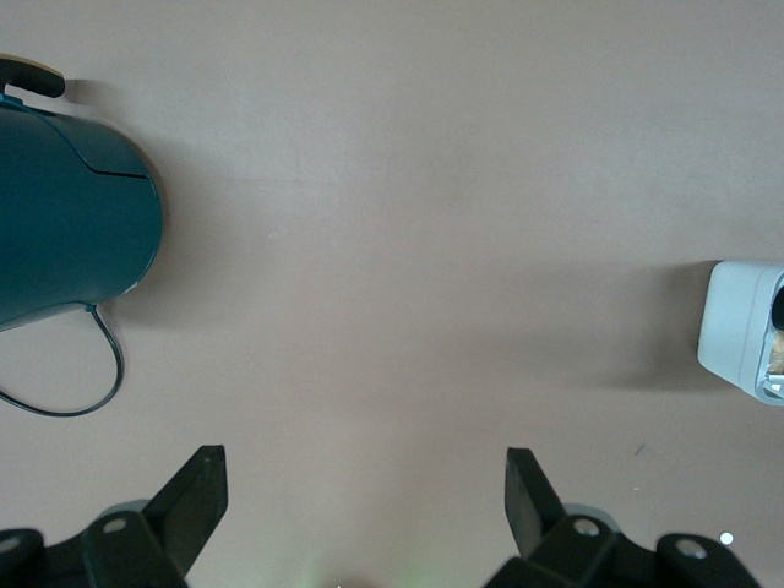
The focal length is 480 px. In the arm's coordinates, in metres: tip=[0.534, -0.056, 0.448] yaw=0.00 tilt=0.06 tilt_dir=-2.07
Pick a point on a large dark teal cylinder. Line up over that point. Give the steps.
Large dark teal cylinder: at (67, 221)
Going straight down, the gripper lands at: (397, 298)
Gap right in the picture ≈ -0.314 m
Gap up in the picture ≈ 0.103 m
Picture right, in the arm's axes = (cos(yaw), sin(yaw)) = (cos(0.00), sin(0.00)) = (1.000, 0.000)
Picture up, in the arm's axes = (-sin(yaw), cos(yaw)) = (0.000, 1.000)
Move = gap right × picture right + gap up × picture up = -0.314 × (1.000, 0.000) + 0.103 × (0.000, 1.000) = (-0.314, 0.103) m
Target = tip + move = (0.534, -0.056) + (-0.314, 0.103) = (0.220, 0.047) m
Length of the move = √((-0.314)² + 0.103²) = 0.330 m
Already lined up (within 0.02 m)? 0.330 ≥ 0.02, so no
